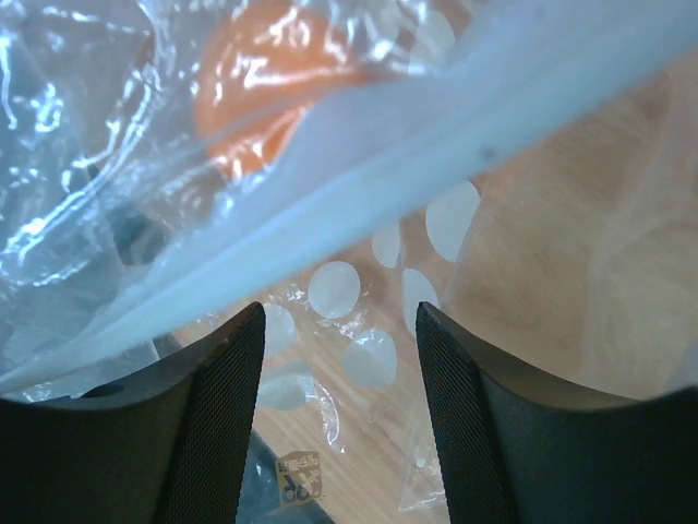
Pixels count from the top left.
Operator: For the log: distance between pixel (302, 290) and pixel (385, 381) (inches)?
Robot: About 3 inches, straight-line.
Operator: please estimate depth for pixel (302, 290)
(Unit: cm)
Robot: The depth is 24 centimetres.
